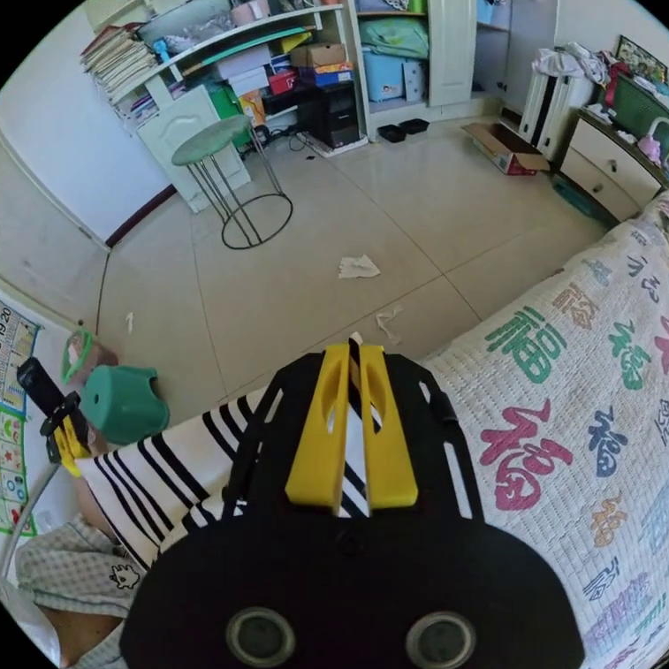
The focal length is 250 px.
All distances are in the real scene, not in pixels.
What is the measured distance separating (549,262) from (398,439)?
3.565 feet

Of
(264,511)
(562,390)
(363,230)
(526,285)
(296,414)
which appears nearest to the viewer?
(264,511)

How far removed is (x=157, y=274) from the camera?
45.81 inches

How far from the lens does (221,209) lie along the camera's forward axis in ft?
4.001

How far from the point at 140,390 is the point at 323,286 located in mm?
787

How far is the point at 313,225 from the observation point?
3.269 ft

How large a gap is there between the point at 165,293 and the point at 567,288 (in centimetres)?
144.0

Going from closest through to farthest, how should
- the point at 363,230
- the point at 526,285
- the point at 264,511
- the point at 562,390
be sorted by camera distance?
1. the point at 264,511
2. the point at 562,390
3. the point at 526,285
4. the point at 363,230

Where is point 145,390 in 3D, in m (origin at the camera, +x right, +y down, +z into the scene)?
(-0.726, 0.197, 0.780)

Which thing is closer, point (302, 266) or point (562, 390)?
point (562, 390)

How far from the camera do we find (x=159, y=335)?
0.982m

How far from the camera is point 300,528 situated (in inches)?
1.77

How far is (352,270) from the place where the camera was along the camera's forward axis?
85.9cm

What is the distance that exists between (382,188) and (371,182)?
0.246 feet

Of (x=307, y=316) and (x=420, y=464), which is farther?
(x=307, y=316)

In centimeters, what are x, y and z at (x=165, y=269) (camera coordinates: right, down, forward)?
(-91.5, -36.1, 115.7)

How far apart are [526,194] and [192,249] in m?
1.693

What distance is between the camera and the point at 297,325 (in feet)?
2.691

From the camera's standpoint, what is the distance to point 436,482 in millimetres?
56

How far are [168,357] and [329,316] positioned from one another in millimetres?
709

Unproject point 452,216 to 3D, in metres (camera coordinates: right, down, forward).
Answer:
(0.467, -0.485, 0.878)

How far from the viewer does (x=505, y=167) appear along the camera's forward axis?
0.918 m

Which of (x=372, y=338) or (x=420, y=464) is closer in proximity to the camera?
(x=420, y=464)
